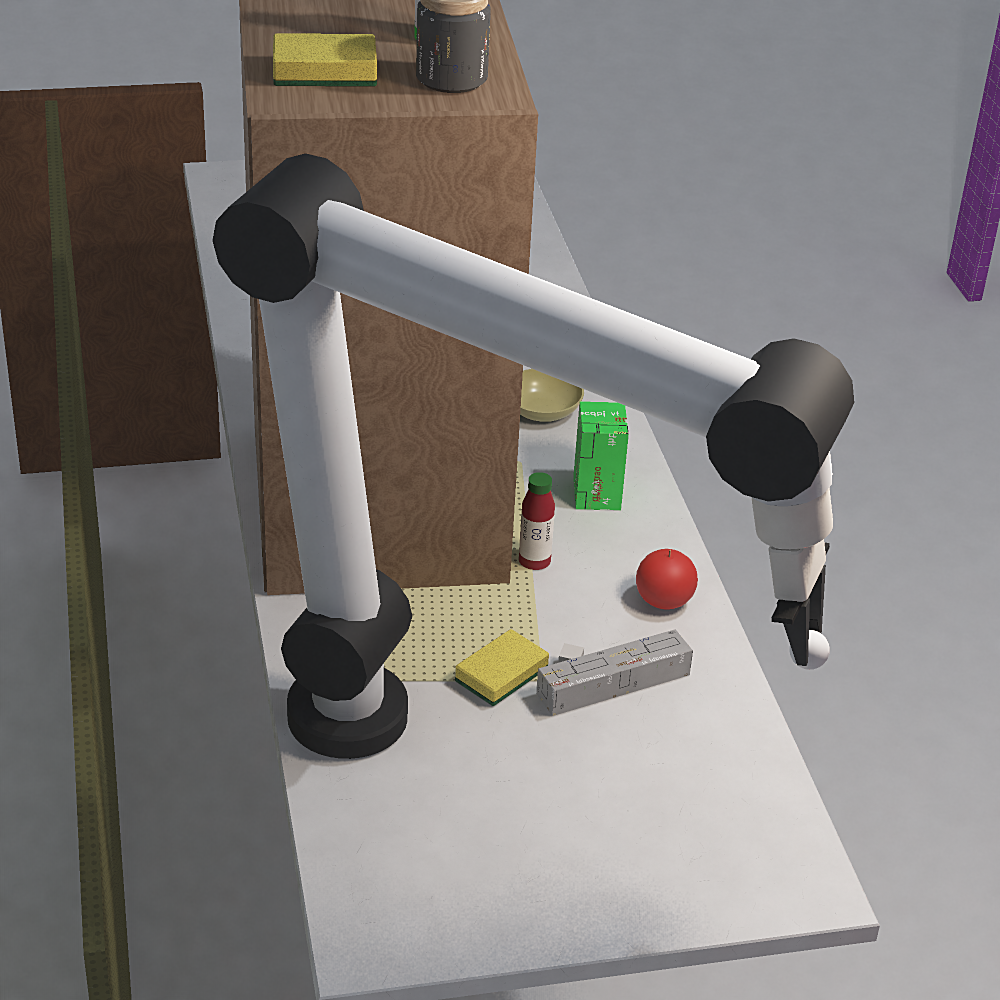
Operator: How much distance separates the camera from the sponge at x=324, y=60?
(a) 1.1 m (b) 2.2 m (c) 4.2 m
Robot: (b) 2.2 m
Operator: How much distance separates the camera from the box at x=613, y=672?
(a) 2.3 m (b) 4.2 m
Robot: (a) 2.3 m
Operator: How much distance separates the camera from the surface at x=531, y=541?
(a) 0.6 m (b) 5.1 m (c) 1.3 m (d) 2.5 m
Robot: (d) 2.5 m
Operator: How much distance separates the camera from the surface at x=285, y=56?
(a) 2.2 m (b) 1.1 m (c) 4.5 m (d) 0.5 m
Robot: (a) 2.2 m
